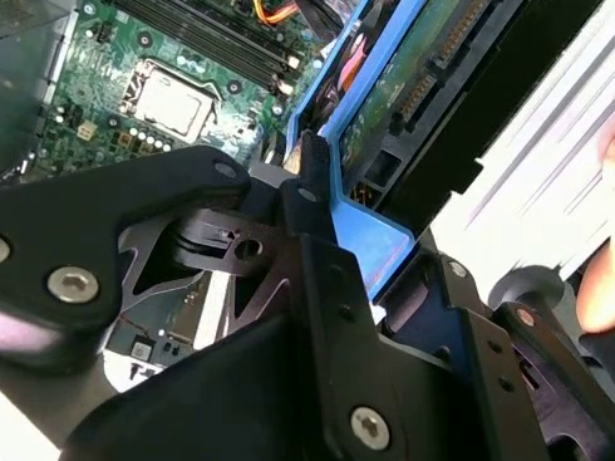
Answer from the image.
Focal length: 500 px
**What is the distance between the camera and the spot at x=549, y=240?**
0.497 metres

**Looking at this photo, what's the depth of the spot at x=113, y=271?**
0.073 metres

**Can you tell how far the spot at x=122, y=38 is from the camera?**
0.377 metres

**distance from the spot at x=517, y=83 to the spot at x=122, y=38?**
0.341 metres

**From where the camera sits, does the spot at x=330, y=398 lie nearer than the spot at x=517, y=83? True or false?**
true

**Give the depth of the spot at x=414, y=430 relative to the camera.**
0.076 metres

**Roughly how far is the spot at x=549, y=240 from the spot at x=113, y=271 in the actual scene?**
0.505 metres

